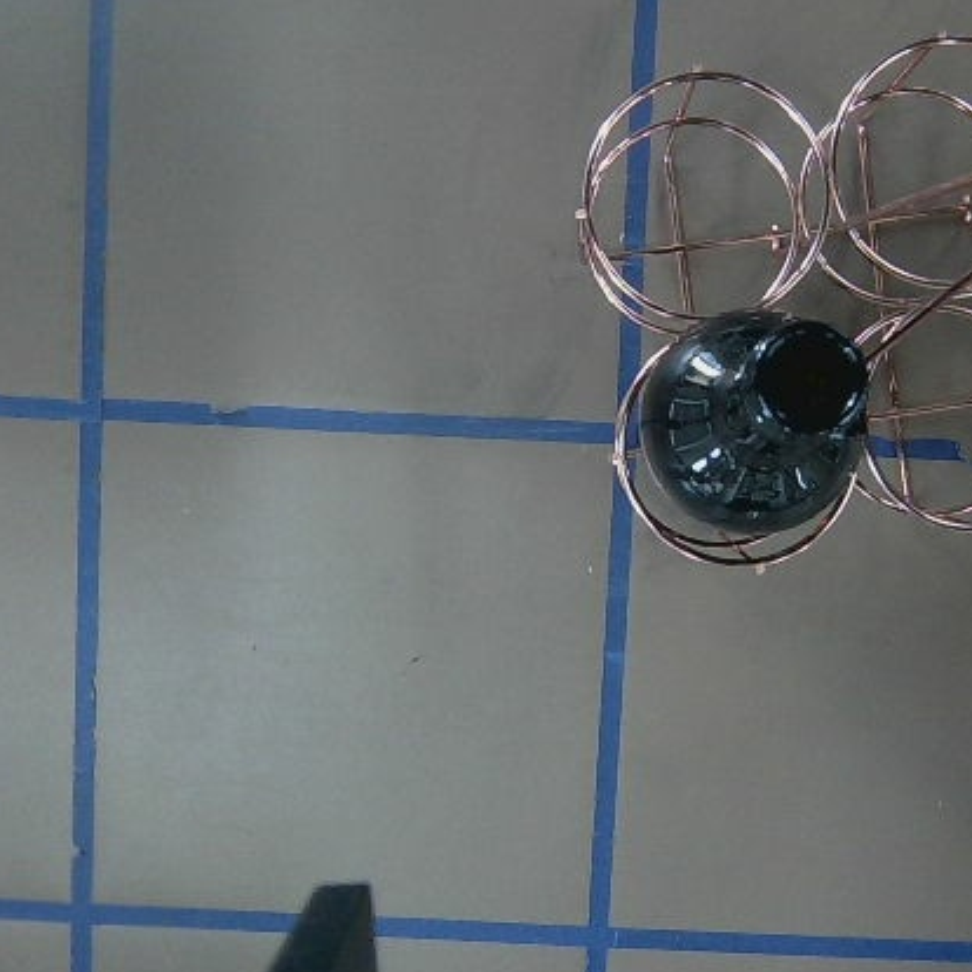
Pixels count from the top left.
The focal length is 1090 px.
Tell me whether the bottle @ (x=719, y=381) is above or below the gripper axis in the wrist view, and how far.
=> up: 7.8 cm
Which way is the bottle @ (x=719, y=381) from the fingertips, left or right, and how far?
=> right: 1.6 cm
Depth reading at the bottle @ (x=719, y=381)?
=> about 30.1 cm
